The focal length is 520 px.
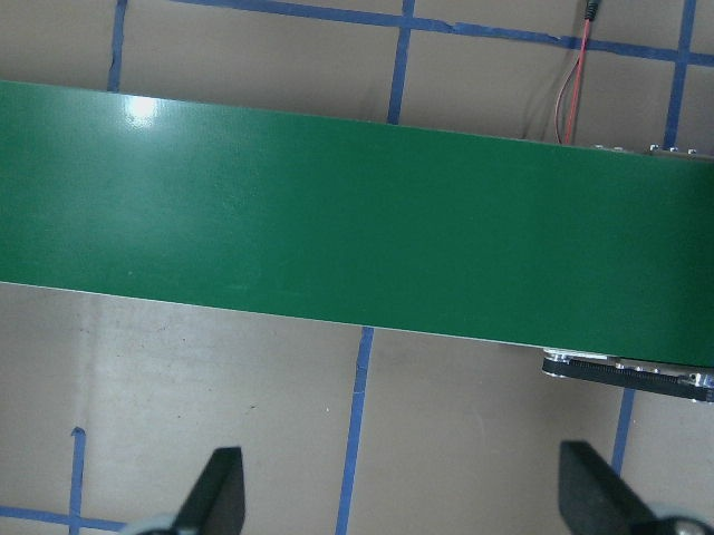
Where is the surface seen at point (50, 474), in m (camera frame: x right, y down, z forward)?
(-0.284, 0.191, 0.475)

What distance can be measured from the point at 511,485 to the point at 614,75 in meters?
0.370

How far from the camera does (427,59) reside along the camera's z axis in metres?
0.439

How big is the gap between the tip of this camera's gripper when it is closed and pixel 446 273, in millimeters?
233

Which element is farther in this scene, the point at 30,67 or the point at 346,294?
the point at 30,67

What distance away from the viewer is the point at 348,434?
468 mm

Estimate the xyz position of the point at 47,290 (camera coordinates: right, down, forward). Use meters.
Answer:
(-0.278, 0.020, 0.461)

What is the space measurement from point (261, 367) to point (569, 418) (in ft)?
0.915

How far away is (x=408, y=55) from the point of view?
438mm

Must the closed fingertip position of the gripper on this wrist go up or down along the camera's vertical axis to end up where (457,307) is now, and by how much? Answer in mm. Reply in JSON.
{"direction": "up", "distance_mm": 29}

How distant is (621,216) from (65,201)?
1.343 feet

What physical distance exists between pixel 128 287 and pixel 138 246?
0.102 ft

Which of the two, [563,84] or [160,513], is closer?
[563,84]

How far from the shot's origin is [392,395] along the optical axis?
46.4 cm

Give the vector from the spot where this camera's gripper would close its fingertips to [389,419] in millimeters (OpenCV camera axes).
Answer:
(16, 79, 306)

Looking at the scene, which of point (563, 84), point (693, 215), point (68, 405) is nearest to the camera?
point (693, 215)

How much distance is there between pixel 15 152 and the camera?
0.383 m

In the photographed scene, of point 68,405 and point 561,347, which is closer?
point 561,347

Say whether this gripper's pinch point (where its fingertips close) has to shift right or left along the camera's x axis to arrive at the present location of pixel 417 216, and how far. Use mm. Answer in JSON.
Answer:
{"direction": "right", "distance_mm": 31}

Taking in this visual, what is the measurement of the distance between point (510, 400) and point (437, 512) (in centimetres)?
12.2

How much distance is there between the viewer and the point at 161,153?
14.98 inches

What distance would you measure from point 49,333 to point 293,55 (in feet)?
1.076

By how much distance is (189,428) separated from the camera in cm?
47.0

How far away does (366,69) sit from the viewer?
44.0 centimetres

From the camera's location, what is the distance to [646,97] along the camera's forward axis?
438 millimetres

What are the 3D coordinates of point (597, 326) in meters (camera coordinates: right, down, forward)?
(0.175, 0.043, 0.382)

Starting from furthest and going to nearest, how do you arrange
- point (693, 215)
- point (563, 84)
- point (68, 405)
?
point (68, 405) > point (563, 84) > point (693, 215)
